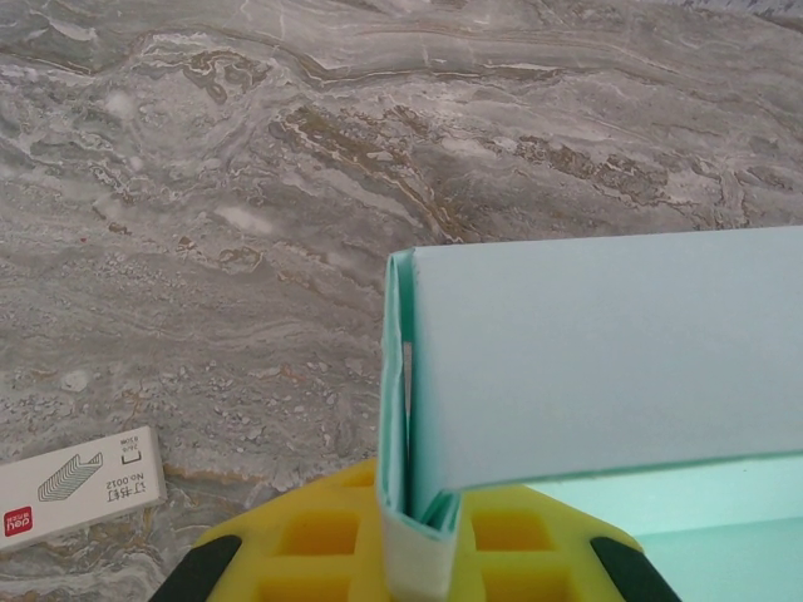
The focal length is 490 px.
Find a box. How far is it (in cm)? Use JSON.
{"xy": [59, 492], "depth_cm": 18.5}
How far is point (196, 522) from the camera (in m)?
0.204
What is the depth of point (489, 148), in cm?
34.3
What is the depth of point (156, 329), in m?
0.237
